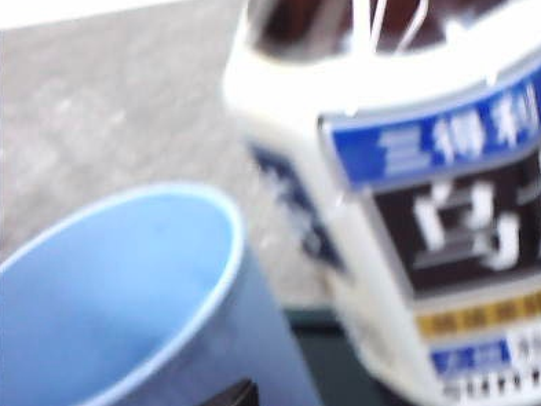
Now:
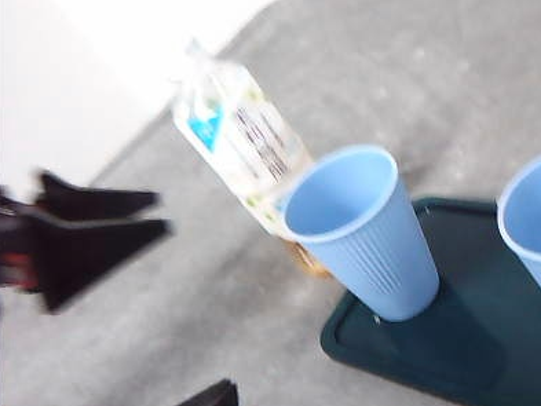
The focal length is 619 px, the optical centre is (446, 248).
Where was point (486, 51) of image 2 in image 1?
[148, 99]
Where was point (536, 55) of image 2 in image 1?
[207, 102]
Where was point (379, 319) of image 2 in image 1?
out of view
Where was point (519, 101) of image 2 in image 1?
[176, 156]
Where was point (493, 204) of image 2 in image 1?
hidden
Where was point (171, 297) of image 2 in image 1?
out of view
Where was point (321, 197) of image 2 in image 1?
out of view
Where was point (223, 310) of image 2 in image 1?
out of view
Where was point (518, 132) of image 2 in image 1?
hidden
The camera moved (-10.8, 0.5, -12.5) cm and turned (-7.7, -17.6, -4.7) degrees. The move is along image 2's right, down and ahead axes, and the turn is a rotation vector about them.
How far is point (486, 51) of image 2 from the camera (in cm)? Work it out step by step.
In image 1: (148, 99)
Lens distortion: small
Corrected for the turn = (148, 99) rotated by (7.7, 17.6, 4.7) degrees = (366, 9)
Shift in x = 366 - 486 = -120 px
Pixels from centre = 366 - 446 = -80 px
Depth = (focal length · move right - pixels from centre · move ahead) / shift = (619 · (-10.8) - (-80) · (-12.5)) / (-120) = (-6685.2 - 1000) / (-120) = -7685.2 / (-120) = 64.0 cm
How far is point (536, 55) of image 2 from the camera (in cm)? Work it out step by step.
In image 1: (207, 102)
Lens distortion: small
Corrected for the turn = (207, 102) rotated by (7.7, 17.6, 4.7) degrees = (418, 12)
Shift in x = 418 - 536 = -118 px
Pixels from centre = 418 - 446 = -28 px
Depth = (focal length · move right - pixels from centre · move ahead) / shift = (619 · (-10.8) - (-28) · (-12.5)) / (-118) = (-6685.2 - 350) / (-118) = -7035.2 / (-118) = 59.6 cm
